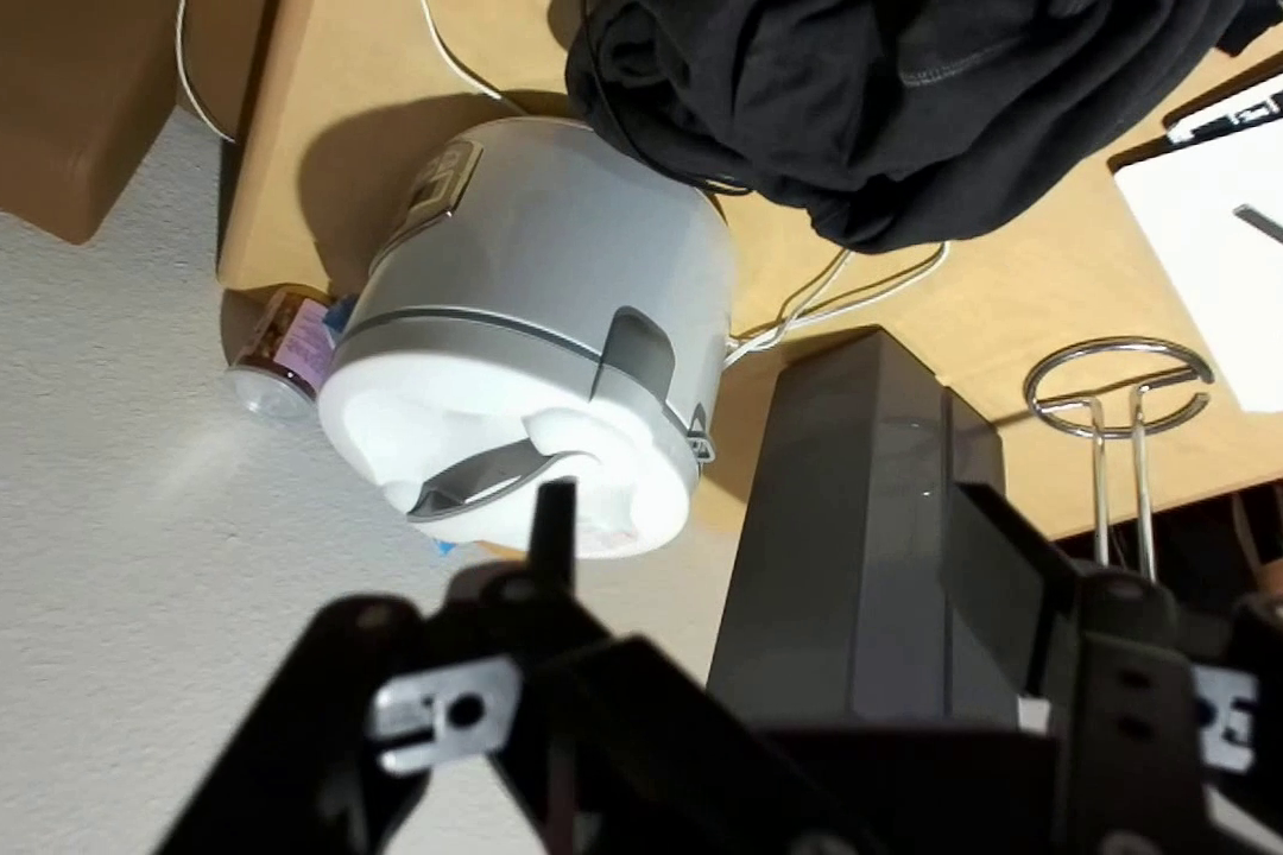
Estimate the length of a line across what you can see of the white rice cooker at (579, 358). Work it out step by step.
Physical span ≈ 24.0 cm
Opposite edges: (369, 277), (711, 410)
Apparent span = sqrt((711 - 369)^2 + (410 - 277)^2) = 367 px
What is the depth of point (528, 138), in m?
0.585
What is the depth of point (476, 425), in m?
0.528
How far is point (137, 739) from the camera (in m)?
0.749
